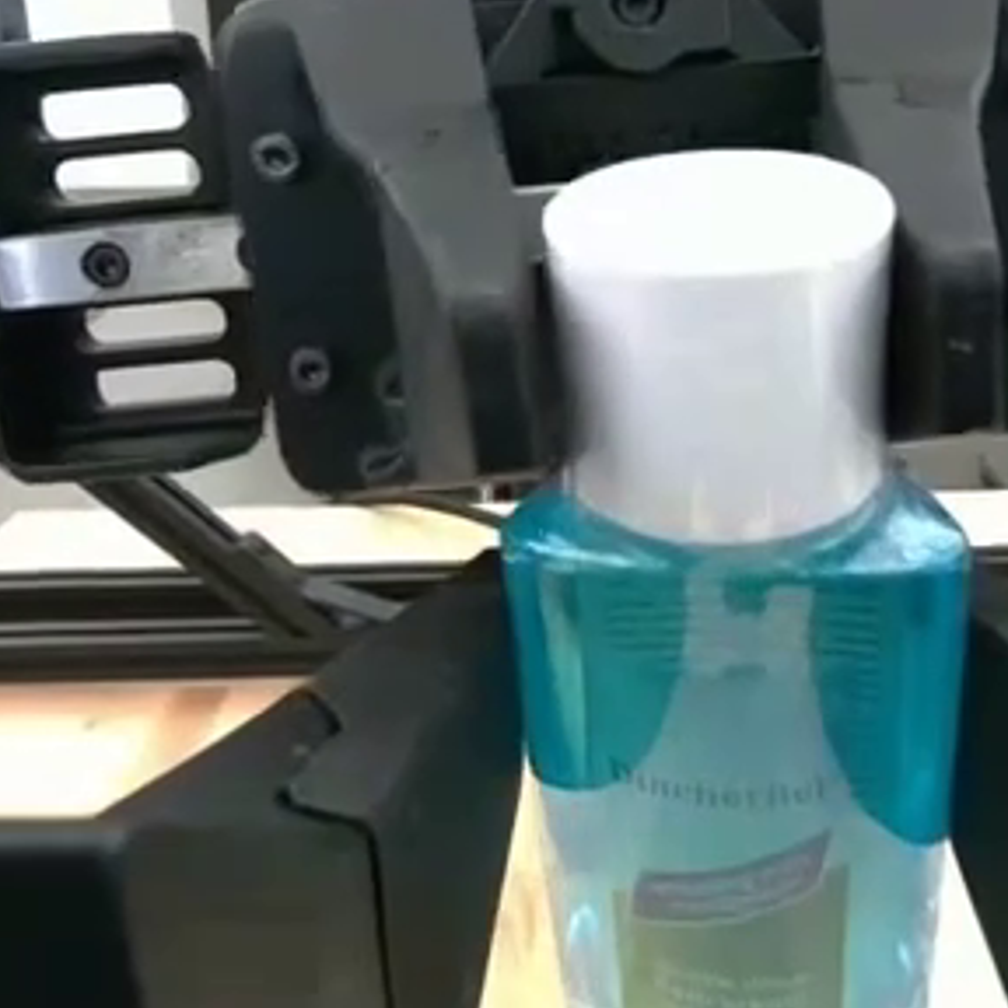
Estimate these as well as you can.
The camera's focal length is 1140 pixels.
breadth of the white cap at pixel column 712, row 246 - 0.022 m
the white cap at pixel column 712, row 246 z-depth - 0.076 m
